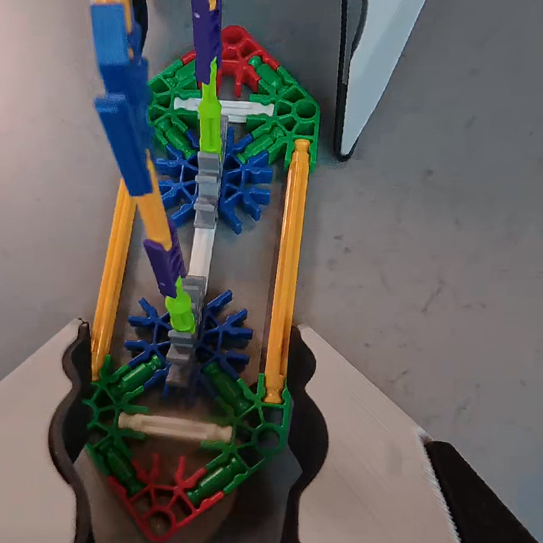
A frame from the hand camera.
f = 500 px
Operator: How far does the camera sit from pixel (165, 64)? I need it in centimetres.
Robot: 19.3 centimetres.
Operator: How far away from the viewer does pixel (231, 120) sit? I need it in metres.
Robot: Around 0.180 metres.
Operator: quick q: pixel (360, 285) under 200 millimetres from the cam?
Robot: Yep.
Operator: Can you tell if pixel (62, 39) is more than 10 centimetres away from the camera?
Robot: Yep.
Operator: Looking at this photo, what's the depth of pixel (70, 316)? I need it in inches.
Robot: Depth: 5.9 inches.
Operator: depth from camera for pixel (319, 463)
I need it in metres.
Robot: Looks like 0.090 metres.
